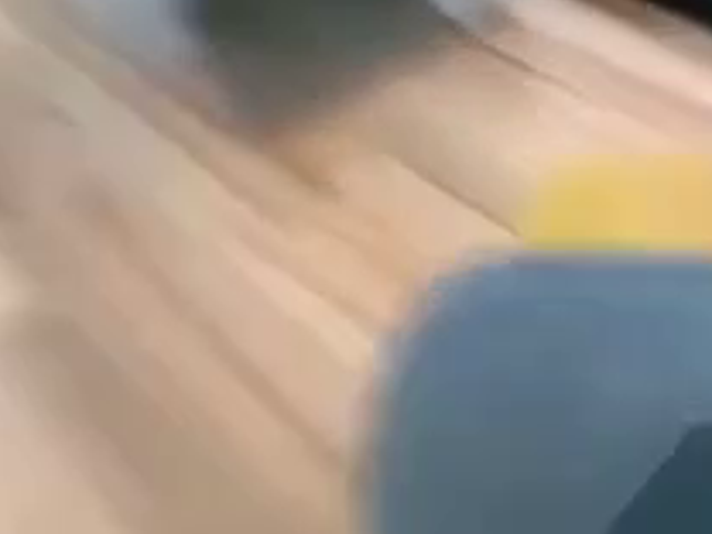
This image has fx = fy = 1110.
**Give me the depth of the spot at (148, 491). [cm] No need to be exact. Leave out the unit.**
32

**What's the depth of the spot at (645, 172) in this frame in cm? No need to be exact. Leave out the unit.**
27

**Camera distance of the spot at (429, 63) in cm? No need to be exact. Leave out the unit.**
45

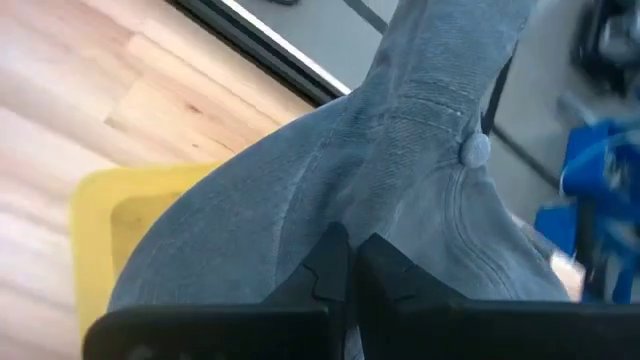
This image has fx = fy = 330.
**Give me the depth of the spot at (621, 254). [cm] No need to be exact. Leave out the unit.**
181

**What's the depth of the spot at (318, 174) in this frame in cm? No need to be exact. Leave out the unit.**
11

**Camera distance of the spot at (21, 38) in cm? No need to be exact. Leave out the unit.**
22

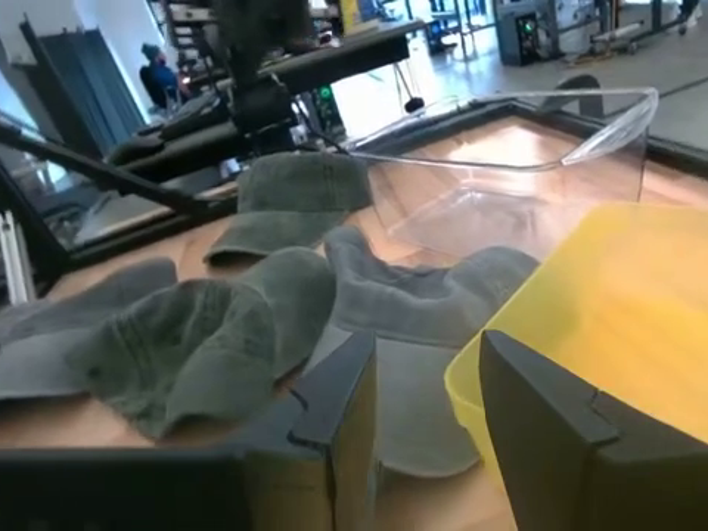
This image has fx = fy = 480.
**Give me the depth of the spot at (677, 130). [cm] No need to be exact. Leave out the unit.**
241

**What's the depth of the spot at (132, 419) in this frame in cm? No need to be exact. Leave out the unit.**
37

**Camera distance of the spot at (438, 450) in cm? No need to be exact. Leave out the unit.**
24

